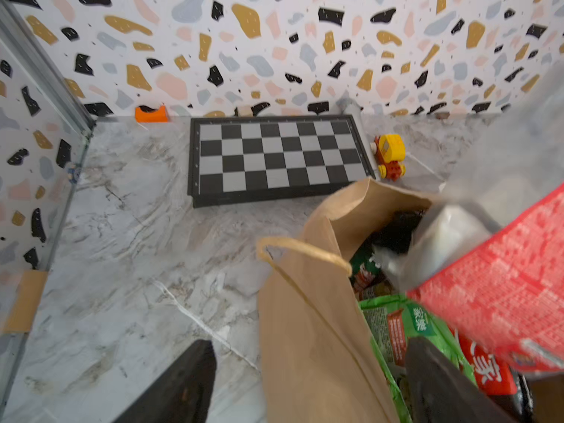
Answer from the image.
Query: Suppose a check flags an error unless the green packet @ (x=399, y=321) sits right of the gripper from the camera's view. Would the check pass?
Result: yes
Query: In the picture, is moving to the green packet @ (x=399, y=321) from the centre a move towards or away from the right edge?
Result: towards
